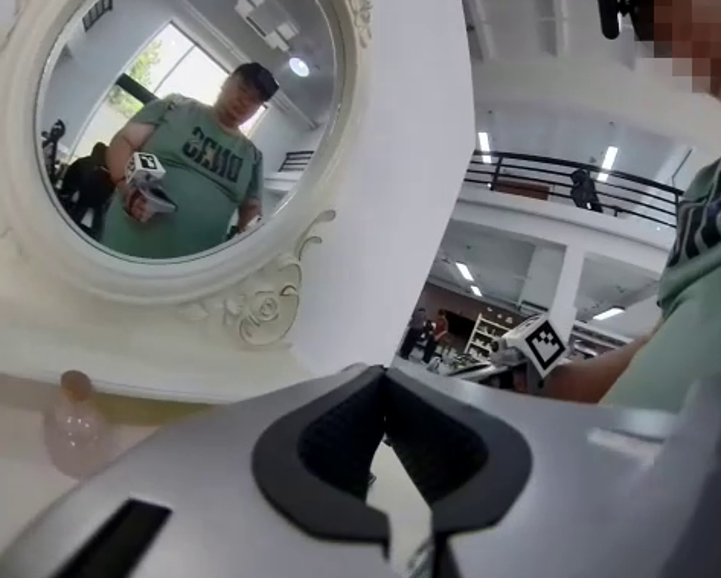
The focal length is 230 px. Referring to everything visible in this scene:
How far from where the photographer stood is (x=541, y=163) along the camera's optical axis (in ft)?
8.37

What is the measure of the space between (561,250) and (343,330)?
117.24 inches

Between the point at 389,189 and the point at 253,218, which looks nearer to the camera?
the point at 253,218

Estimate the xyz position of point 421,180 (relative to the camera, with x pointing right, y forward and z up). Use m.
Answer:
(0.203, 0.697, 0.360)

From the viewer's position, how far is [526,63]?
7.955 ft

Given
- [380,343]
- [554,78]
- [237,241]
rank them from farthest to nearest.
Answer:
[554,78]
[380,343]
[237,241]

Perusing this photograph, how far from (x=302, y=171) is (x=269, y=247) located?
0.542 ft

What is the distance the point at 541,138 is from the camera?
3182 mm

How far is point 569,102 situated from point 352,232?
17.144ft

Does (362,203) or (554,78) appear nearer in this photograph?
(362,203)

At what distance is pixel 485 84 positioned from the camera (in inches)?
121.36

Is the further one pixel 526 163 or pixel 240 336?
pixel 526 163

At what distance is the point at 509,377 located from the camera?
275mm

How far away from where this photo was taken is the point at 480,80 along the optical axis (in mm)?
3083

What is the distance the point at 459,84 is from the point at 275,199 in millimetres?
949

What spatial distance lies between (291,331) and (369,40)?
644mm

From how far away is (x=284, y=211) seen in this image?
15.20 inches

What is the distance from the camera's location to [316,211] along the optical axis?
1.362 ft

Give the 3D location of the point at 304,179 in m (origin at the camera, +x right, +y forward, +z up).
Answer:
(-0.110, 0.402, 0.206)

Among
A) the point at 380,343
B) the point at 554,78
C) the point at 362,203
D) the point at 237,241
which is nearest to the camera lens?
the point at 237,241

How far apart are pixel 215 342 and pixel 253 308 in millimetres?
88

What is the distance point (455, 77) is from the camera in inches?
25.09

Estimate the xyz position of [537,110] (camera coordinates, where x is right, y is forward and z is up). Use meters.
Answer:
(3.345, 2.833, 3.285)
